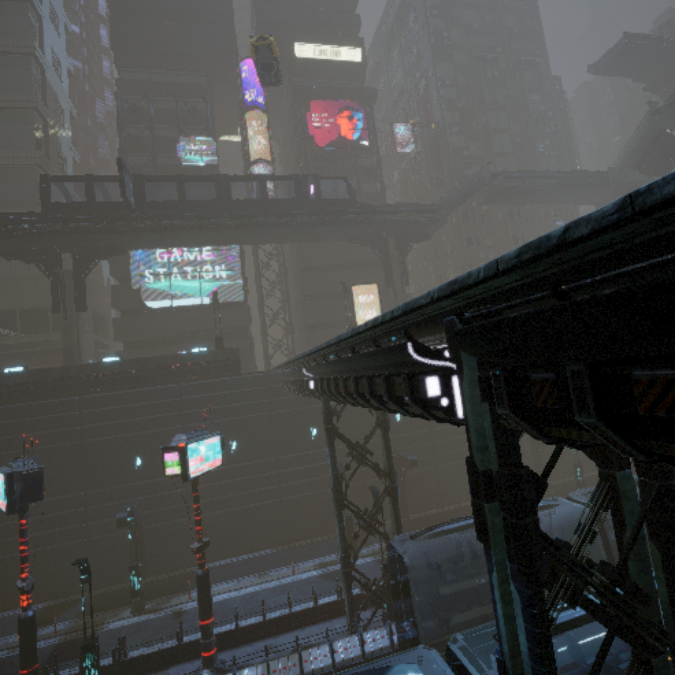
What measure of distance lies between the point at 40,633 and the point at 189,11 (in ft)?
175

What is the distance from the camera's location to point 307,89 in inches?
1808

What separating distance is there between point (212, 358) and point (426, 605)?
69.4 ft

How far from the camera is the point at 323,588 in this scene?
79.8 ft

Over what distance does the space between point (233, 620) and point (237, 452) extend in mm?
10833

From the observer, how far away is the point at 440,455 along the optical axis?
34284 millimetres

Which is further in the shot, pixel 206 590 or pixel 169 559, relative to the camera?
pixel 169 559

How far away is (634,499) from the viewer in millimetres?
7414

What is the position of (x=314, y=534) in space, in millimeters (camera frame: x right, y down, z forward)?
(-1552, 13901, 31931)

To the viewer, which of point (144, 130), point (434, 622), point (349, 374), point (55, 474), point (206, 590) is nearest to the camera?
point (349, 374)

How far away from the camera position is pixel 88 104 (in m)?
69.0

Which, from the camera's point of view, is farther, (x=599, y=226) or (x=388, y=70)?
(x=388, y=70)

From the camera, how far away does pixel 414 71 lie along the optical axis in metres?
53.8

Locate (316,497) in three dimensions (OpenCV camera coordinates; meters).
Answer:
(-1.37, 11.36, 32.02)

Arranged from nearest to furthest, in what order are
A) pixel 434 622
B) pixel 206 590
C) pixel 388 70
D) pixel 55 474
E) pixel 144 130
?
pixel 434 622 → pixel 206 590 → pixel 55 474 → pixel 144 130 → pixel 388 70

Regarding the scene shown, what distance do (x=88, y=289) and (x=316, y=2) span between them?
4102 centimetres

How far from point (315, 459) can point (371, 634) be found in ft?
47.8

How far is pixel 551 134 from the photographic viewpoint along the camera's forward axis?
51.9 meters

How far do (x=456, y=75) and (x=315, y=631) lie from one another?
2173 inches

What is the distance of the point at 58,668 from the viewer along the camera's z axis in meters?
19.7

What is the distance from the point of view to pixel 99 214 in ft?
103

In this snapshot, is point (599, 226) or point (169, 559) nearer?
point (599, 226)

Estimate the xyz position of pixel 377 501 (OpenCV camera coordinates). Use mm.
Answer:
(1888, 7517, 20494)
